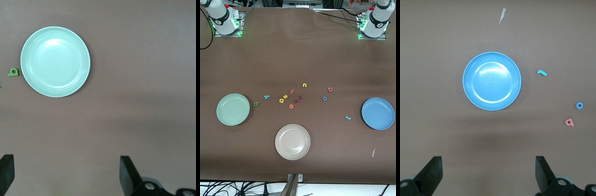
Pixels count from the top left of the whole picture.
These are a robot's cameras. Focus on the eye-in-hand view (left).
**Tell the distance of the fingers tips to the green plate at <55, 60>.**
407 mm.

